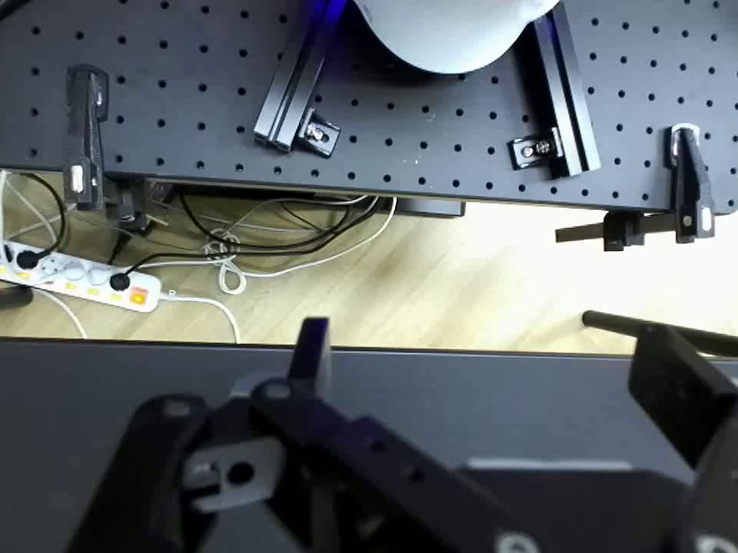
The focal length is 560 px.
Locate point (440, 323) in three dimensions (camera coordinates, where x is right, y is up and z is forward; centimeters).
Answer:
(19.8, -13.0, 154.9)

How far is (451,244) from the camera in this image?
154.9cm

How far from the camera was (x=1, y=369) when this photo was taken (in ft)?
1.421

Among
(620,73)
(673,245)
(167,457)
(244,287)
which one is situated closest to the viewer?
(167,457)

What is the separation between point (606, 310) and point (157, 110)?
143.5cm

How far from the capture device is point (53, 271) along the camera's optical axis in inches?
55.08

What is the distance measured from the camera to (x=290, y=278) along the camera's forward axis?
1.493 meters

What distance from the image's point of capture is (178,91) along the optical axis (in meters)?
0.489

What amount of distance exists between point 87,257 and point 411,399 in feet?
4.042

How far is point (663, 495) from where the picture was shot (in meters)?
0.090

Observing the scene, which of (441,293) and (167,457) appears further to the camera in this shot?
(441,293)

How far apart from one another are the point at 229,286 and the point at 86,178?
1.031 metres

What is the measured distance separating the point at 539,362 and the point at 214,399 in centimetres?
28.3

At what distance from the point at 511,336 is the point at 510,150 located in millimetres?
1116

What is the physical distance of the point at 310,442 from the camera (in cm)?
9.5

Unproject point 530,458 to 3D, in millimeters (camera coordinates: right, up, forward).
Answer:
(146, -165, 505)

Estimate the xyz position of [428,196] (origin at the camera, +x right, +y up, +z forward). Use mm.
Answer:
(56, 76, 530)

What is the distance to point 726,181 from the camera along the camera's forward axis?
56.0 centimetres

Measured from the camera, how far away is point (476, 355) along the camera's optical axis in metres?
0.497

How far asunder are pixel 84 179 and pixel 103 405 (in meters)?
0.183

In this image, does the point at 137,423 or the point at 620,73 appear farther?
the point at 620,73

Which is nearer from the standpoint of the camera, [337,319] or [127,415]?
[127,415]

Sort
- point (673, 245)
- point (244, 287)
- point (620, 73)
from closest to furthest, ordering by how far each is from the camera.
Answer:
point (620, 73) → point (244, 287) → point (673, 245)
